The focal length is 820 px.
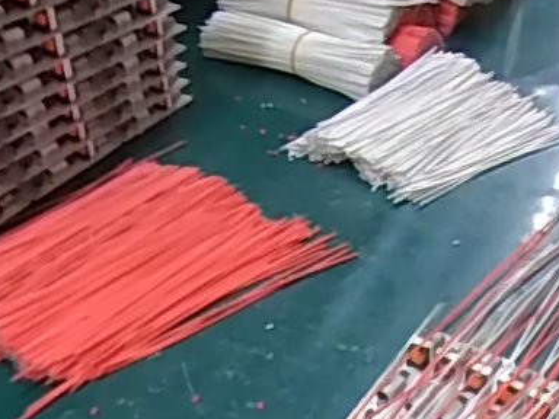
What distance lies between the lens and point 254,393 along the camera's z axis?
1.182 feet

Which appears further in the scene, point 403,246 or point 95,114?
point 95,114

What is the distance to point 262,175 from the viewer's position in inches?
20.16

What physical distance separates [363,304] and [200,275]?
82mm

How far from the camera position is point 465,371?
0.342m

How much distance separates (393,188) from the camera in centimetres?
48.7

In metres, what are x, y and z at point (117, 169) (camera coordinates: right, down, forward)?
(-0.091, -0.022, 0.511)

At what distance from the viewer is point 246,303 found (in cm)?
41.1

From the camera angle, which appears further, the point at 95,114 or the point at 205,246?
the point at 95,114

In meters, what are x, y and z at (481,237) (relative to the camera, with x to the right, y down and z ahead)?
(0.113, 0.016, 0.448)

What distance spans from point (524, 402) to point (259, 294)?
0.147 m

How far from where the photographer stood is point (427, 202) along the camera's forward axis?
480mm

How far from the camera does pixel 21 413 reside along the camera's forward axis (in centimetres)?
36.1

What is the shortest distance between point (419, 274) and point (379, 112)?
0.485 ft

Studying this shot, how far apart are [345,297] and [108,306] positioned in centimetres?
11.1

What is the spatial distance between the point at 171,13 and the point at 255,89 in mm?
92

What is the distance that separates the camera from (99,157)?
52.9 centimetres

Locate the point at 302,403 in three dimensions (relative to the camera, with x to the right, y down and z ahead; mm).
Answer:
(10, 84, 354)

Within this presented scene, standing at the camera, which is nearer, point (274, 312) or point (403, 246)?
point (274, 312)

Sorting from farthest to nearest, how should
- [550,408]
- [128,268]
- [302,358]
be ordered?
[128,268] → [302,358] → [550,408]

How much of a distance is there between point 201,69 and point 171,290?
267 mm

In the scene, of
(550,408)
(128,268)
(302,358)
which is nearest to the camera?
(550,408)

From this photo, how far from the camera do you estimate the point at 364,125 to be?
1.710 feet
